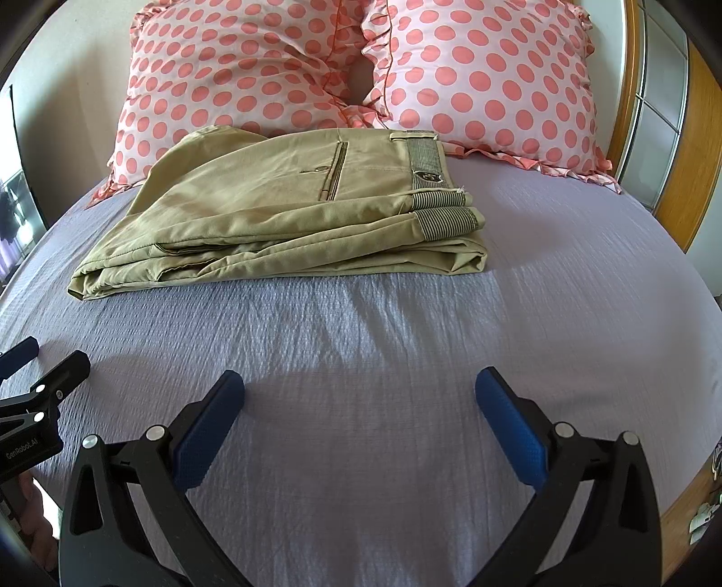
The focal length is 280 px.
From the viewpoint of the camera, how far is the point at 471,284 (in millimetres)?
149

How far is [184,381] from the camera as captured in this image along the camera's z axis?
10.8 cm

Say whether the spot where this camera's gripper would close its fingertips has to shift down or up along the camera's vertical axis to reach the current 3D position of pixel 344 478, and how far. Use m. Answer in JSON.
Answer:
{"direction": "down", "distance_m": 0.030}

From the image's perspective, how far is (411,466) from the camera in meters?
0.087

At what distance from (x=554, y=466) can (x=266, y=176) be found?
25.9 centimetres

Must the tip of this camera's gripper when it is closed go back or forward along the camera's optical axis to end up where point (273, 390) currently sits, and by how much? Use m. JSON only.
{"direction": "back", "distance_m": 0.021}

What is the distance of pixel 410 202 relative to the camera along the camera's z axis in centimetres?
14.3

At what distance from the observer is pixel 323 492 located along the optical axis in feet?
0.263

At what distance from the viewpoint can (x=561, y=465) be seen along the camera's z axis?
0.151 feet

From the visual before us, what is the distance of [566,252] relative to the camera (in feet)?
0.572

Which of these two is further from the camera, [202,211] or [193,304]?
[202,211]

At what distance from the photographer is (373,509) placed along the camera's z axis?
7.6 centimetres

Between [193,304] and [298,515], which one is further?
[193,304]

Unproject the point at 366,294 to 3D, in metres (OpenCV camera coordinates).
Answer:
(0.003, 0.001, 0.145)

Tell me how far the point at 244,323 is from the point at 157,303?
0.071 m

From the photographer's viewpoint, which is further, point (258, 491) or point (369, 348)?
point (369, 348)

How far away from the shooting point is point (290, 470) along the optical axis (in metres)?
0.086

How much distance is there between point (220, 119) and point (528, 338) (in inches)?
16.16

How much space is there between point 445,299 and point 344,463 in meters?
0.095

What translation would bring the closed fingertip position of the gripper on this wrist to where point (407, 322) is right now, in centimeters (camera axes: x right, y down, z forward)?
(2.1, -2.2, 0.3)

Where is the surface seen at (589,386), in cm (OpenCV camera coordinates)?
(11.7, 4.8, 10.0)

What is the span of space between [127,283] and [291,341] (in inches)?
4.96

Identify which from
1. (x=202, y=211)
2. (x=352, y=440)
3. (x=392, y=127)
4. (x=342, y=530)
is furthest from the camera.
(x=392, y=127)

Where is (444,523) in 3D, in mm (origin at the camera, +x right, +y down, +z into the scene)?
(30, 82, 70)

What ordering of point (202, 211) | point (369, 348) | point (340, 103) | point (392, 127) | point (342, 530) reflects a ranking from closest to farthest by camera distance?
point (342, 530) → point (369, 348) → point (202, 211) → point (392, 127) → point (340, 103)

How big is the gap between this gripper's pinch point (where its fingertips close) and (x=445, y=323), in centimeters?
4.6

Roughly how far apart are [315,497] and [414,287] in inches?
4.42
